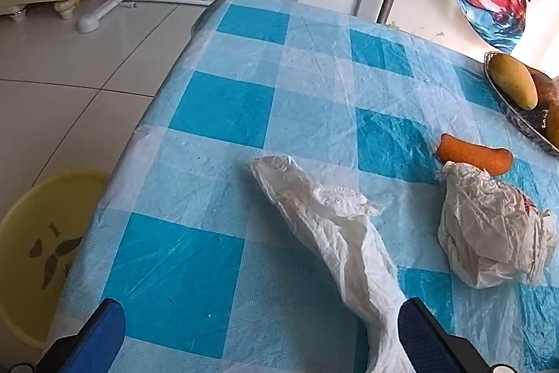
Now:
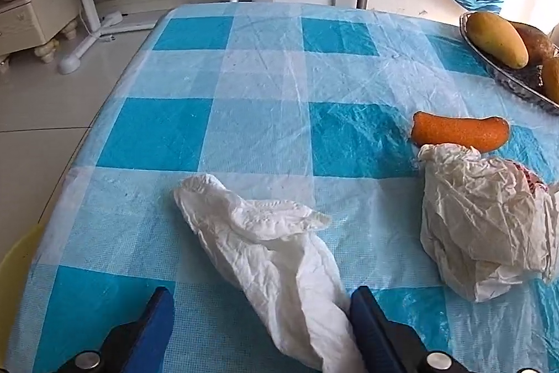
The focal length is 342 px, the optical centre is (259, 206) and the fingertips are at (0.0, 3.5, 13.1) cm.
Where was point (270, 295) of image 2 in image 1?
[342, 259]
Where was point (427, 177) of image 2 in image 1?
[448, 186]
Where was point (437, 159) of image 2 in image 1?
[458, 174]
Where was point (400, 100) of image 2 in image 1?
[428, 120]
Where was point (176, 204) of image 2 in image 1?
[253, 176]
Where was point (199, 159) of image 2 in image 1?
[265, 138]
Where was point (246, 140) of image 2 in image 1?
[304, 130]
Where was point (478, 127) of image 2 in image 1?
[489, 154]
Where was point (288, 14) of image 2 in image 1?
[337, 22]
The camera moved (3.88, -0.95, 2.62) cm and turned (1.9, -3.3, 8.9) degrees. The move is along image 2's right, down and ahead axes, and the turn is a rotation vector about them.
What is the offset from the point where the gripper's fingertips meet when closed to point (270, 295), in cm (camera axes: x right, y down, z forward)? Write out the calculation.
In image 1: (342, 259)
Lens distortion: small
With the camera's turn undone = (342, 259) rotated by (-1.9, 3.3, -8.9) degrees = (372, 256)
Disparity in x = 372 - 270 = 102 px
Pixels from centre = 372 - 259 = 113 px
Depth = (focal length * move right - pixels from centre * move ahead) / disparity = (342 * 3.88 - 113 * 2.62) / 102 = (1326.96 - 296.06) / 102 = 1030.9 / 102 = 10.1 cm
Right of the camera = (x - centre x) * depth / focal length = (270 - 259) * 10.1 / 342 = 0.3 cm
Down from the camera = (y - centre y) * depth / focal length = (295 - 206) * 10.1 / 342 = 2.6 cm
From the fingertips = (right, down, depth) - fingertips = (0.3, 2.6, 10.1) - (0.0, 3.5, 13.1) = (0.3, -0.9, -3.0) cm
Would closing now pinch that exact spot? maybe
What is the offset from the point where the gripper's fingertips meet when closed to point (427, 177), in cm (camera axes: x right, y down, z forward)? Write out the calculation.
In image 1: (448, 186)
Lens distortion: too large to triangulate
Estimated depth ≈ 13.8 cm
Right of the camera ≈ 7.4 cm
Down from the camera ≈ -1.3 cm
From the fingertips = (right, down, depth) - fingertips = (7.4, -1.3, 13.8) - (0.0, 3.5, 13.1) = (7.4, -4.8, 0.7) cm
Would closing now pinch that exact spot? no
